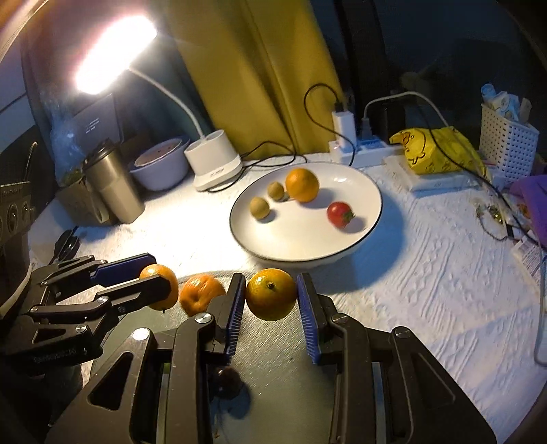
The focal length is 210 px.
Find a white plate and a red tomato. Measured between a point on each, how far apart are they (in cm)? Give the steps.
White plate: pixel (297, 233), depth: about 23.5 cm
Red tomato: pixel (338, 211), depth: about 20.9 cm
Difference in the image plane: about 4.7 cm
Depth difference = 23.5 - 20.9 = 2.6 cm
Straight-line distance = sqrt(difference in the image plane^2 + depth difference^2) = sqrt(4.7^2 + 2.6^2) = 5.4 cm
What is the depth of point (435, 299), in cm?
13.3
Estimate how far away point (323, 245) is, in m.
0.21
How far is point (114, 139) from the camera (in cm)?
39.2
